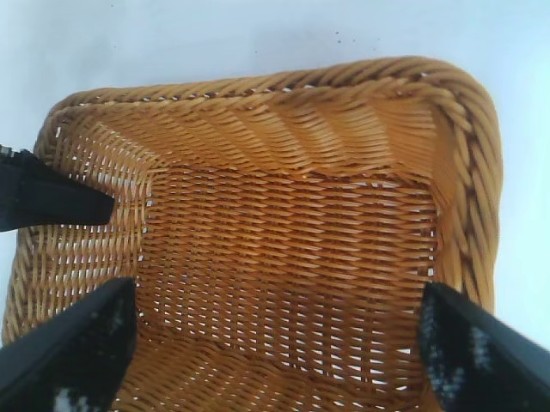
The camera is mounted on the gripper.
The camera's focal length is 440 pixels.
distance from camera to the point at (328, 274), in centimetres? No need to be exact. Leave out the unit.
30
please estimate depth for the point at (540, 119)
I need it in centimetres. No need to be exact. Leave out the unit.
25
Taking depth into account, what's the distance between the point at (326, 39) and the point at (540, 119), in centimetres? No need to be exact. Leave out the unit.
15
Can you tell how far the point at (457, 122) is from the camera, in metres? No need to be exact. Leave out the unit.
0.19
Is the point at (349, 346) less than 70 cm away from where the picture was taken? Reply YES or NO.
YES
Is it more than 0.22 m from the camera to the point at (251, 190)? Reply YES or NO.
YES
